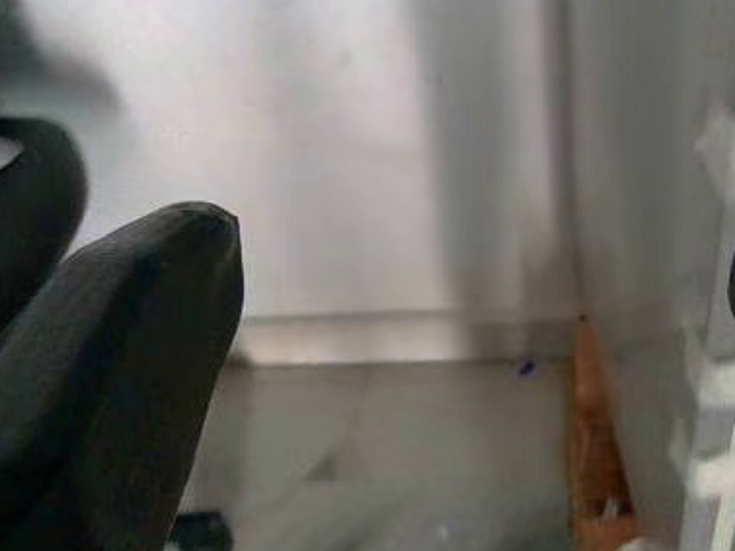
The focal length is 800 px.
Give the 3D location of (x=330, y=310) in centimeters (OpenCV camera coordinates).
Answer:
(-4.5, 4.3, 102.4)

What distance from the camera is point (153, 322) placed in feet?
0.25

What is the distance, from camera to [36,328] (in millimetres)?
70

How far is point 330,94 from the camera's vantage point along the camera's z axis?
2.634 feet

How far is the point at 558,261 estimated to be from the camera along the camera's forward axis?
0.92 m

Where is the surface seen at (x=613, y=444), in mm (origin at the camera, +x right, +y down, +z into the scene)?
(224, 155, 724)

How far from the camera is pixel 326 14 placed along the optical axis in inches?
29.17

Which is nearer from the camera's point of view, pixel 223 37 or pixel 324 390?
pixel 223 37

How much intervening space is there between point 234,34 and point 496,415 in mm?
531

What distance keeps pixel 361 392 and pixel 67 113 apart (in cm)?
47.5

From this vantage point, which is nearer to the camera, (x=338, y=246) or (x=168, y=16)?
(x=168, y=16)

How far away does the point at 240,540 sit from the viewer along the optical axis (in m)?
0.94

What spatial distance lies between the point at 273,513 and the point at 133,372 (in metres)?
0.92

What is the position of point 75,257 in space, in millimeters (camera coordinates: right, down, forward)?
(-28, -2, 81)

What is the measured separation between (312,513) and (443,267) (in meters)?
0.31

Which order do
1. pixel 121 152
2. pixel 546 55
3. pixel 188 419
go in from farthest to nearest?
1. pixel 121 152
2. pixel 546 55
3. pixel 188 419

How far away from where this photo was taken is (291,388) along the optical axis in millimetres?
1058

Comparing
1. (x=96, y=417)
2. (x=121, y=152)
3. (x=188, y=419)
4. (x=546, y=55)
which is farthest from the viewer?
(x=121, y=152)

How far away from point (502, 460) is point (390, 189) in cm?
33.8

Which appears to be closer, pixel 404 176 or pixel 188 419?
pixel 188 419

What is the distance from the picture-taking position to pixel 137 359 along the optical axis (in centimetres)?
7.2

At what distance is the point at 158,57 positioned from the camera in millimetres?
799

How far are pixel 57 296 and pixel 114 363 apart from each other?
10 millimetres
